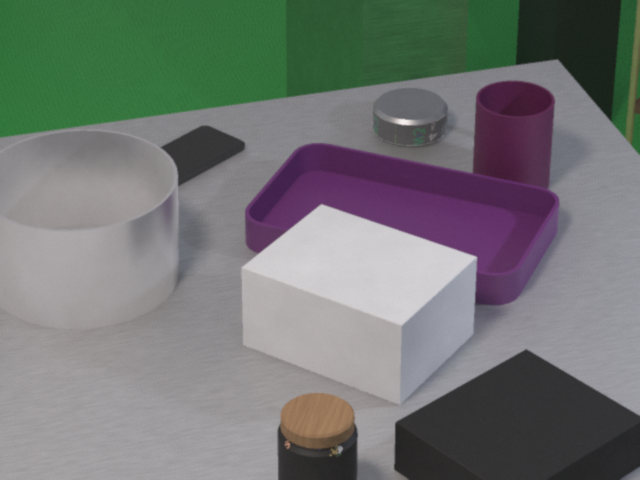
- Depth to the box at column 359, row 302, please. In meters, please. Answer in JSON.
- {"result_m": 1.95}
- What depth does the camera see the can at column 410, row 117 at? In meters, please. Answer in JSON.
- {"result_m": 2.36}
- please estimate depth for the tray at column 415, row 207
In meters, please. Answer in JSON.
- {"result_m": 2.26}
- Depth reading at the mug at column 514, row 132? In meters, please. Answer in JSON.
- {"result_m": 2.23}
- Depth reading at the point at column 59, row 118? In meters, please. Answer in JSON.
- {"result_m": 4.18}
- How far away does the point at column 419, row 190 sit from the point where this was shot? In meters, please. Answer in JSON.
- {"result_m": 2.29}
